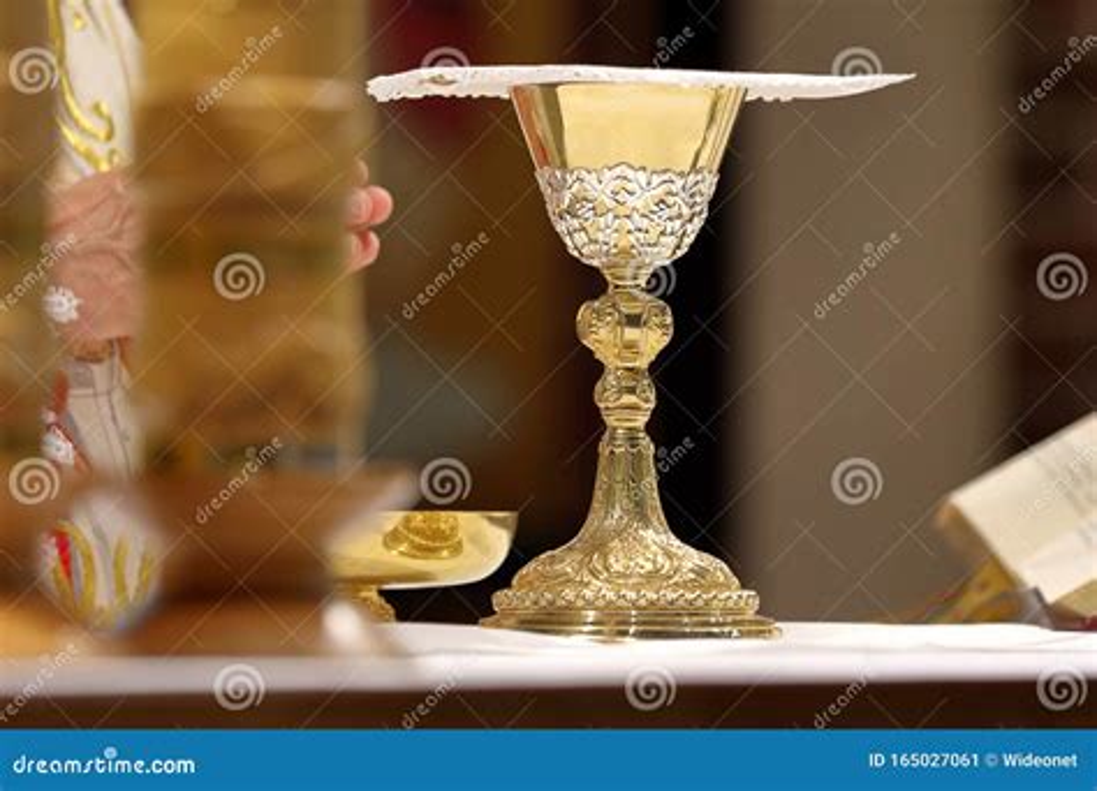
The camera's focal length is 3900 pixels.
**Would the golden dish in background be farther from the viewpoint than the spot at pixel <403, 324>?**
No

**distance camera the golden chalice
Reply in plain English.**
Its depth is about 161 centimeters.

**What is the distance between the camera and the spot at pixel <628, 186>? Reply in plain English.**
Looks like 161 centimeters.

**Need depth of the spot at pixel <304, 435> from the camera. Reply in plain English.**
I'd say 159 centimeters.

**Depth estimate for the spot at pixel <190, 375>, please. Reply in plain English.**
Roughly 158 centimeters.

